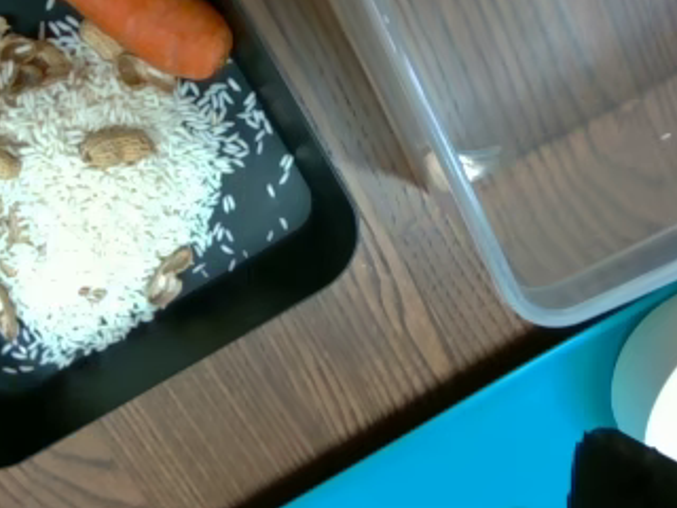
Q1. Range to pixel (451, 415)? Reply in plain English.
A1. Estimated at 34.1 centimeters.

Q2. Which is farther out, pixel (449, 58) or pixel (373, 428)? Reply in plain English.
A2. My answer is pixel (373, 428).

Q3. What distance is there between pixel (373, 428) and pixel (403, 134)? Reply in plain English.
A3. 14.2 centimeters

